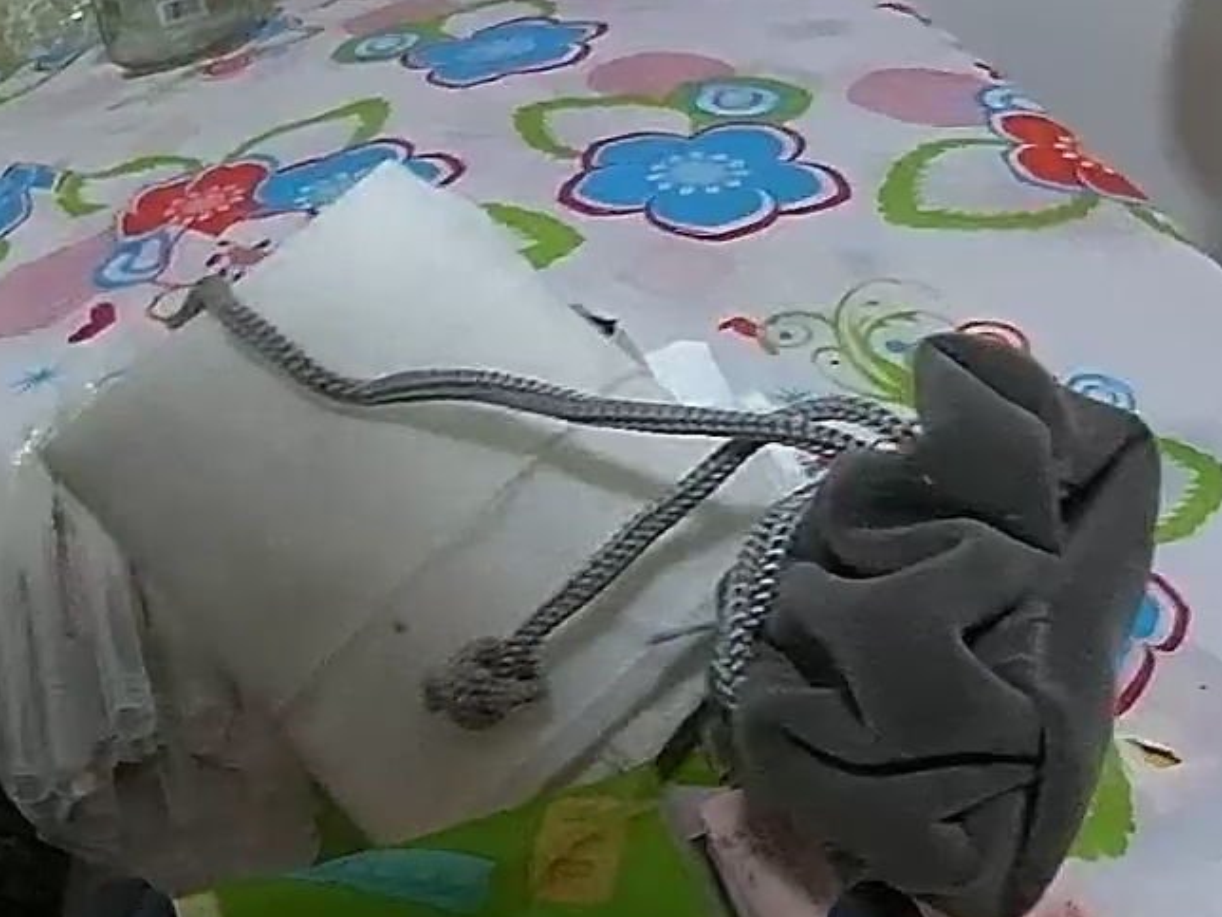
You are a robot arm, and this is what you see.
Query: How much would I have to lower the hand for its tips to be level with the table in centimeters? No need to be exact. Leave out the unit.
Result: 2
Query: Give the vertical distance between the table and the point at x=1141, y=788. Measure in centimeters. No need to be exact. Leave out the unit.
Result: 0
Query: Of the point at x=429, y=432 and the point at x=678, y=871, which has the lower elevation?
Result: point at x=678, y=871
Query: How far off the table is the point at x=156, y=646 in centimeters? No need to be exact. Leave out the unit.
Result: 2
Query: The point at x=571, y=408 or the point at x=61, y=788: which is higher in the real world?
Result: point at x=571, y=408
